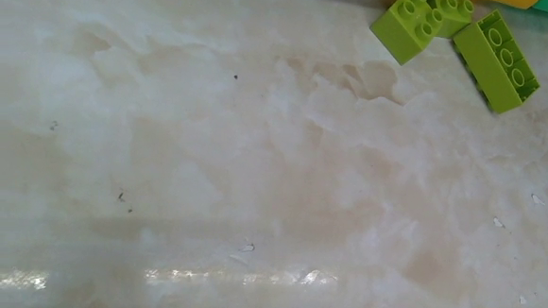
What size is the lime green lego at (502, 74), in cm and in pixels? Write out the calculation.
Physical size ≈ 6.3 cm
Edges: (473, 22), (519, 105)
Size in the image = √((519 − 473)² + (105 − 22)²) = 95 px
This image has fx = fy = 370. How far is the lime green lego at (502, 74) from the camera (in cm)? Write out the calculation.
Depth = focal length × physical size / size in the image = 370 × 6.3 / 95 = 24.5 cm
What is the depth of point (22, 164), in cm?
13.7
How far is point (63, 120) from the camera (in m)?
0.15
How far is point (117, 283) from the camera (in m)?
0.14
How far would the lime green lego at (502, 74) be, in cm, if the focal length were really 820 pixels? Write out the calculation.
Depth = focal length × physical size / size in the image = 820 × 6.3 / 95 = 54.4 cm
